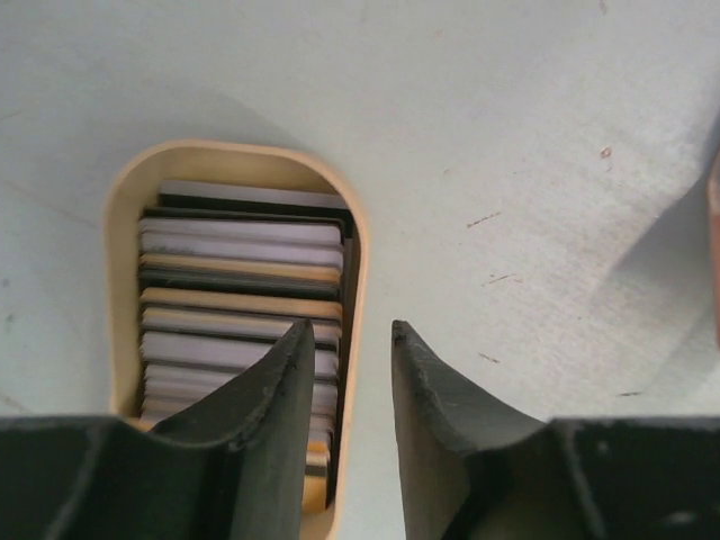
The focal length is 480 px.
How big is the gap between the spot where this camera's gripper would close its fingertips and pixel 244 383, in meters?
0.059

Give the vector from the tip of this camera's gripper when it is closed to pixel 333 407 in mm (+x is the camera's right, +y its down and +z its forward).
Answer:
(-9, 42, 60)

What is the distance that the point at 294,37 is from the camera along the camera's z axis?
0.655 feet

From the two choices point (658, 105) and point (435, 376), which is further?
point (658, 105)

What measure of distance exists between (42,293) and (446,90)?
215 mm

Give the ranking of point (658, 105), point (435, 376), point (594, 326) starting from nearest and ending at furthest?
point (435, 376)
point (658, 105)
point (594, 326)

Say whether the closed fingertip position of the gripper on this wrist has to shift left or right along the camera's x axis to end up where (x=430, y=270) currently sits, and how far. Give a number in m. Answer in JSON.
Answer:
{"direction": "right", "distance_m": 0.035}

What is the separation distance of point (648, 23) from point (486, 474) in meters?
0.212

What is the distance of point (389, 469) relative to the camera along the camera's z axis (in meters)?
0.253

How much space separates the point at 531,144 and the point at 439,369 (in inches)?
5.51

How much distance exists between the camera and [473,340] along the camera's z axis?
0.231 m

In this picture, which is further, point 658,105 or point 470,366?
point 470,366

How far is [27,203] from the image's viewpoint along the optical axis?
22.5 cm

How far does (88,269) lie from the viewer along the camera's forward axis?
0.763ft

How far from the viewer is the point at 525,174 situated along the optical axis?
209 millimetres

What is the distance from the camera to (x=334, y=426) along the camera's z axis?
212 mm

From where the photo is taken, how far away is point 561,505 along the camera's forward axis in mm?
34

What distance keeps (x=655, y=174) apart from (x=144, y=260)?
0.220 metres

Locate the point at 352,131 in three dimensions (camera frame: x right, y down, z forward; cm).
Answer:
(-0.3, -6.0, 20.8)

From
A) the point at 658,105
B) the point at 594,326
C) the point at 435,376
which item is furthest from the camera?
the point at 594,326

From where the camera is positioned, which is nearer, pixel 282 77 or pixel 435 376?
pixel 435 376

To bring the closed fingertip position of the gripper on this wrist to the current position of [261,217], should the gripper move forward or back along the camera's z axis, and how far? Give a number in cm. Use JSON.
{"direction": "forward", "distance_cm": 4.8}

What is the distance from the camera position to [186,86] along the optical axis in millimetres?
207

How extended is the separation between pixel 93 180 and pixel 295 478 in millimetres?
183

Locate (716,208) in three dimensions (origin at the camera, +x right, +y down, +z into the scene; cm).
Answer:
(14.7, -2.5, 19.8)

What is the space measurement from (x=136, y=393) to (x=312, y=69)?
160 mm

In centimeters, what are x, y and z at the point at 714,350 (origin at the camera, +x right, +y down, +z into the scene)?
(16.6, 3.8, 22.5)
